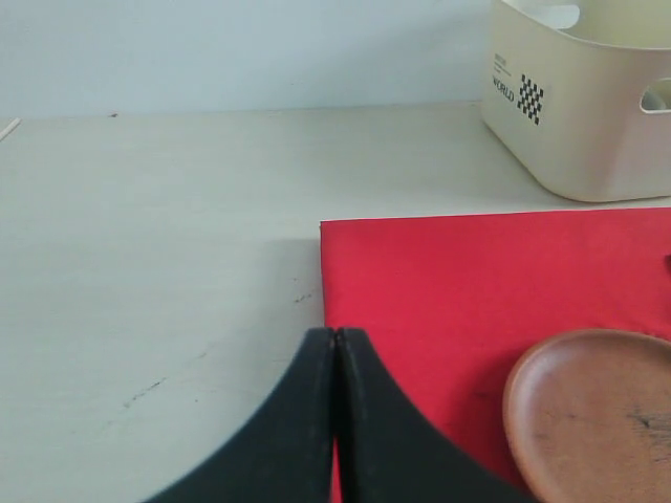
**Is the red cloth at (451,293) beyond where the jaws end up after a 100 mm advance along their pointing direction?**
Yes

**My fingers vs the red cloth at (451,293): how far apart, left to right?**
Right 0.081 m

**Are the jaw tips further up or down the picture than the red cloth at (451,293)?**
Down

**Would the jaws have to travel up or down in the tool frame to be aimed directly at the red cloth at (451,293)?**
Down

